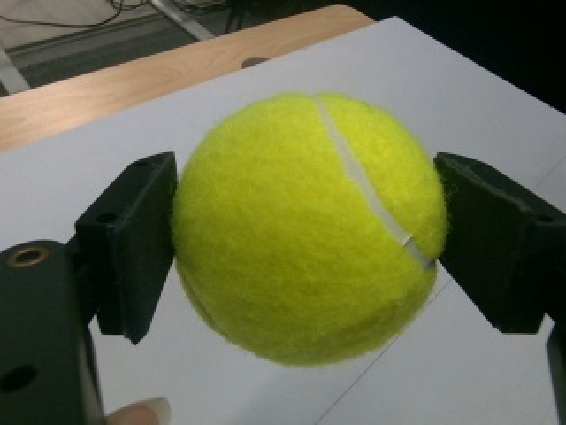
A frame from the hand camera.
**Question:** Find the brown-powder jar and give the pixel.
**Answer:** Not in view.

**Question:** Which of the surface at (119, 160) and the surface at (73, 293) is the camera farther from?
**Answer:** The surface at (119, 160).

